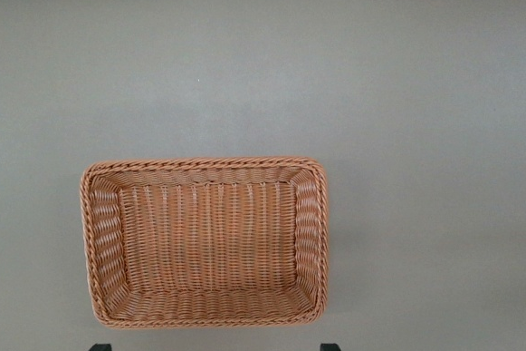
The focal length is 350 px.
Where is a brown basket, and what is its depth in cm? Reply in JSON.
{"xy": [198, 242], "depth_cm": 55.0}
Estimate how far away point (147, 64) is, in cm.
51.0
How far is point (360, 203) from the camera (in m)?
0.545
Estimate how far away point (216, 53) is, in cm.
50.9
